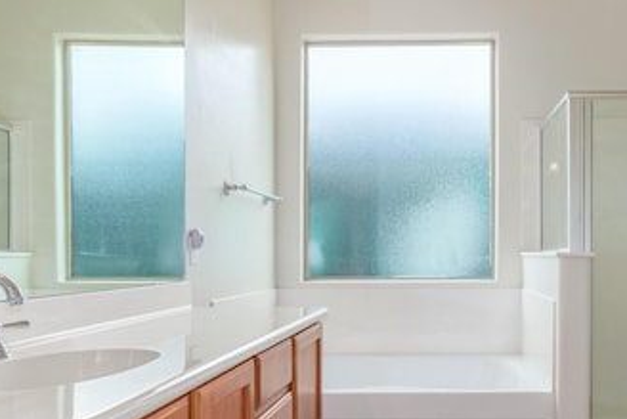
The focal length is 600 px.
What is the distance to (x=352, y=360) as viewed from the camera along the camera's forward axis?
10.6 feet

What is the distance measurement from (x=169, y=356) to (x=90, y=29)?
39.2 inches

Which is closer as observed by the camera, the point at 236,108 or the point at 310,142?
the point at 236,108

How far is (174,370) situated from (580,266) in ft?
5.78

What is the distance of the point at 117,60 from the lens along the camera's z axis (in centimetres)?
193

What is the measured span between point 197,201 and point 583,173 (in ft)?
5.67

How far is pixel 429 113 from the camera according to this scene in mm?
3558

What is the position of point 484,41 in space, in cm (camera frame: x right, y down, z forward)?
(101, -98, 346)

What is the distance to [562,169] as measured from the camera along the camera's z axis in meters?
2.81

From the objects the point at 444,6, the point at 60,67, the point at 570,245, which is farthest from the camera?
the point at 444,6

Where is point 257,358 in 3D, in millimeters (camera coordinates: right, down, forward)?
(-127, 359, 1458)

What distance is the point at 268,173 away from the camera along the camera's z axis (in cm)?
344

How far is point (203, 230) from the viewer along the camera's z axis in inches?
97.6

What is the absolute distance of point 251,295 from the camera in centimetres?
304

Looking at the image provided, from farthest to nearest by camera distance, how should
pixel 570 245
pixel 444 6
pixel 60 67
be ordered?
pixel 444 6
pixel 570 245
pixel 60 67

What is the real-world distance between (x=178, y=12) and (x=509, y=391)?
1.92m

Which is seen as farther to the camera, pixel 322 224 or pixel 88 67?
pixel 322 224

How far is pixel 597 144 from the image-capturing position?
8.83ft

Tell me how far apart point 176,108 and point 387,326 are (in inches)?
68.9

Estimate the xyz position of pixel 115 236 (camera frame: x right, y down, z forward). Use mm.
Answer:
(-567, 86, 1909)

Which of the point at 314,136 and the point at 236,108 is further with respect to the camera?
the point at 314,136

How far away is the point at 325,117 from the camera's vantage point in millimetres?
3655

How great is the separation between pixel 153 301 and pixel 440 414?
121cm
